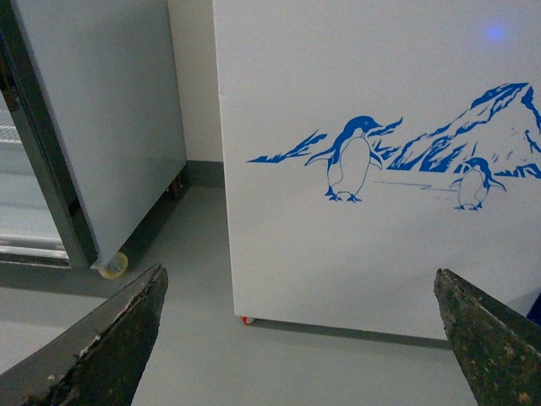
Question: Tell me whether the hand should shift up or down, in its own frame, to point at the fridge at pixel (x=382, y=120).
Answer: down

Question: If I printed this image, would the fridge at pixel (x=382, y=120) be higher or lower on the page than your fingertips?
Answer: higher

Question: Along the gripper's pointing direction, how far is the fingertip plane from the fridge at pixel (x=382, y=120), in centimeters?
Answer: 33.1

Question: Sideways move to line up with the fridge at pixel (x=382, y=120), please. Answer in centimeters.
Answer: 12.9 right

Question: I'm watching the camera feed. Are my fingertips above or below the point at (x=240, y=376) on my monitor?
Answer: above

